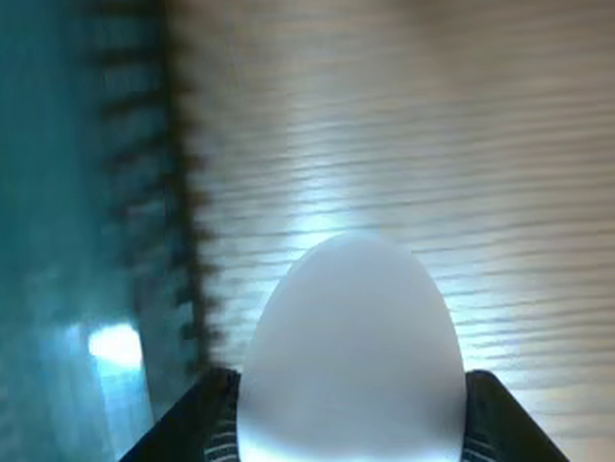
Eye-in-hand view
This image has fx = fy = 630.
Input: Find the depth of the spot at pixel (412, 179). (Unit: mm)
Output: 198 millimetres
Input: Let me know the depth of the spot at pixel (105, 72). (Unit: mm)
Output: 198 millimetres
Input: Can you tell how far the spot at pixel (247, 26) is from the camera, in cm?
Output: 19.0 centimetres
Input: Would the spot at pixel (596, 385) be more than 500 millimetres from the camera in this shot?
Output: no
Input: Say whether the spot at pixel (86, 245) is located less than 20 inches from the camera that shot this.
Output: yes
